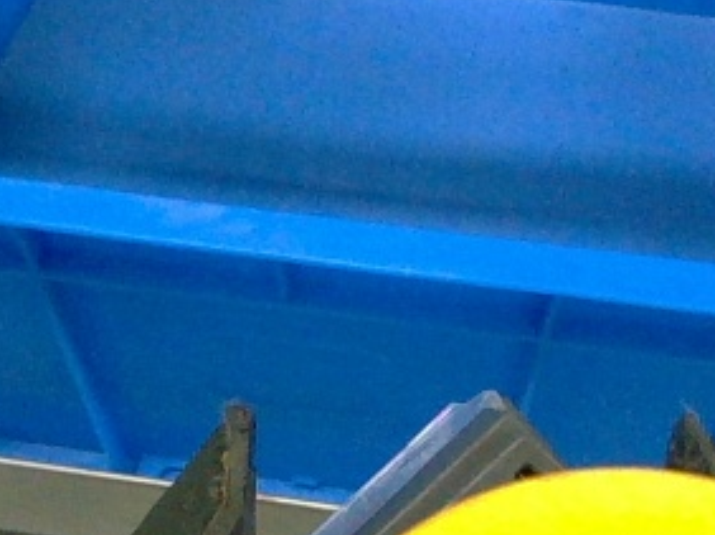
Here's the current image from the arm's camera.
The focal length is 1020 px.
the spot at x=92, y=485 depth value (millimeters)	374
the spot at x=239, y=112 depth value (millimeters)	504
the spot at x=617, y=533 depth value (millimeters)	69
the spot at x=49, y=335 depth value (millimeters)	308
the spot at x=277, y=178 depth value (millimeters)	481
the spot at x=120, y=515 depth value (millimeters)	391
